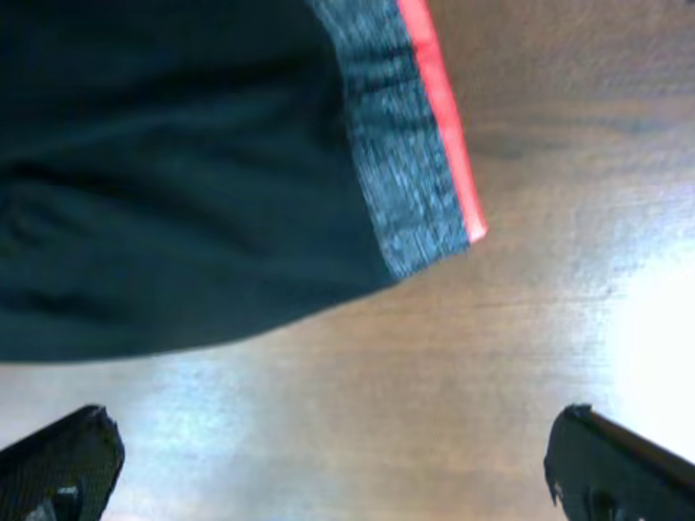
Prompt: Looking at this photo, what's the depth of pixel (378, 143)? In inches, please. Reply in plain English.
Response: The estimated depth of pixel (378, 143) from the camera is 7.7 inches.

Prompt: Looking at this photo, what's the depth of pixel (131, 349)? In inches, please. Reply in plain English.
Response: The estimated depth of pixel (131, 349) from the camera is 12.9 inches.

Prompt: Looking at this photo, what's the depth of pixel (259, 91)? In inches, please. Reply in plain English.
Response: The estimated depth of pixel (259, 91) from the camera is 8.4 inches.

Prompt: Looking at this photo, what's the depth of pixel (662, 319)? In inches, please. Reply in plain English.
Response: The estimated depth of pixel (662, 319) from the camera is 8.7 inches.

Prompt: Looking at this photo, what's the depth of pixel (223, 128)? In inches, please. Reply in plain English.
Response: The estimated depth of pixel (223, 128) from the camera is 8.8 inches.

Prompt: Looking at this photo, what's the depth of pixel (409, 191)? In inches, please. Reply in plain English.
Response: The estimated depth of pixel (409, 191) from the camera is 7.9 inches.

